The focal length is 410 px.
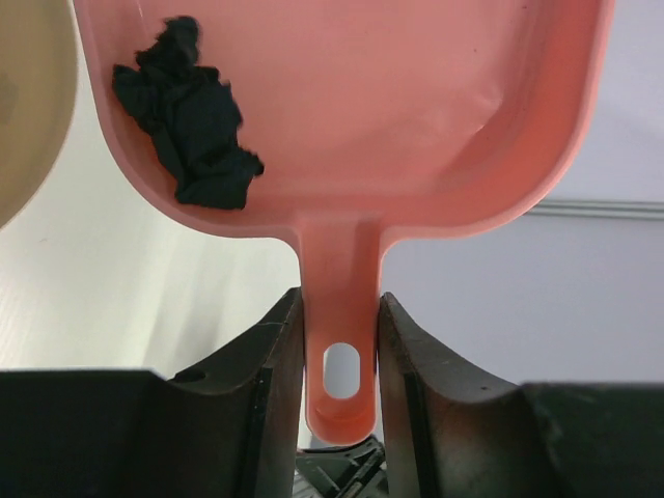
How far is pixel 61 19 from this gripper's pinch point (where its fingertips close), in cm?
20.8

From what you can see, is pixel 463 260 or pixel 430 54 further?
pixel 463 260

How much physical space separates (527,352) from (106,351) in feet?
2.72

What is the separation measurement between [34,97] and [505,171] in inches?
9.51

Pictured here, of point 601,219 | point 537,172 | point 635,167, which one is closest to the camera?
point 537,172

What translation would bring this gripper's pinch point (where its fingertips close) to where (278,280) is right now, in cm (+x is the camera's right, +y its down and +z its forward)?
(-11.8, 4.3, 66.3)

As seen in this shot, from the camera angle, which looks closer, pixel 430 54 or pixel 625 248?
pixel 430 54

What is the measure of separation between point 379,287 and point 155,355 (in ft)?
1.74

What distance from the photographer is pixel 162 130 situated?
12.1 cm

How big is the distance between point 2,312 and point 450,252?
2.952 feet

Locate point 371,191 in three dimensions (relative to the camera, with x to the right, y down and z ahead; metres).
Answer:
(0.012, -0.020, 0.137)

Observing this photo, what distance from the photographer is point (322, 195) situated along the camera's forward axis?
0.446 ft

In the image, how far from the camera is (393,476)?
0.09 m

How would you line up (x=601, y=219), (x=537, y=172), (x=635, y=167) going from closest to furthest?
(x=537, y=172)
(x=635, y=167)
(x=601, y=219)

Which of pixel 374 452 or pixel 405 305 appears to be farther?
pixel 405 305

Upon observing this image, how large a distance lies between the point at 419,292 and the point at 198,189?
0.97 m

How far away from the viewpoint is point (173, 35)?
120 millimetres

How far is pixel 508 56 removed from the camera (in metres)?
0.13

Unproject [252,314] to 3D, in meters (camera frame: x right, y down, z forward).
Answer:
(-0.157, 0.121, 0.750)

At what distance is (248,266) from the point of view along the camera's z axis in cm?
72.9

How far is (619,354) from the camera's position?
2.726 feet

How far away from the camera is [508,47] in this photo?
4.97 inches

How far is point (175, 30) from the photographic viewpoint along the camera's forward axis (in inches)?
4.72

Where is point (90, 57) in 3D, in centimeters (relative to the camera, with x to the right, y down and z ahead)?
(-6.7, -5.2, 10.9)

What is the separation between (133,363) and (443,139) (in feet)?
1.77

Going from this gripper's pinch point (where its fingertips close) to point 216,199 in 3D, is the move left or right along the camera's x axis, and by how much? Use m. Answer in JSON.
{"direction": "left", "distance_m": 0.039}

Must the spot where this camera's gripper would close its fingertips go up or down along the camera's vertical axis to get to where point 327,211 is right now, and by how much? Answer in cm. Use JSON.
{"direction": "up", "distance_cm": 3.1}
